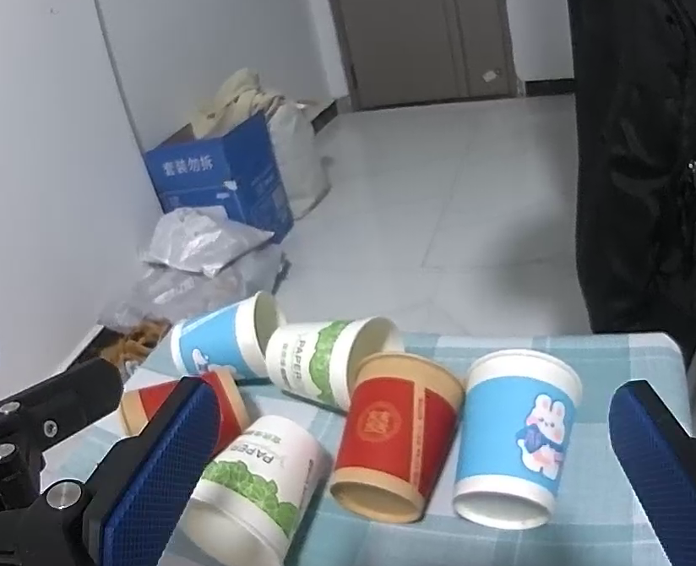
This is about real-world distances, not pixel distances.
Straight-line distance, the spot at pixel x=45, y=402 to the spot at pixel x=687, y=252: 0.466 m.
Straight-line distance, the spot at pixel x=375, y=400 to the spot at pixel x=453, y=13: 2.427 m.
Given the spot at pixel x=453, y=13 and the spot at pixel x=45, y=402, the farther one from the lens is the spot at pixel x=453, y=13.
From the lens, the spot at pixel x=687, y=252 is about 0.387 m away.
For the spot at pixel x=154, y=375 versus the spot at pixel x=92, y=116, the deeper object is the spot at pixel x=92, y=116.
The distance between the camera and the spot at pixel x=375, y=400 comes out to 0.298 m.
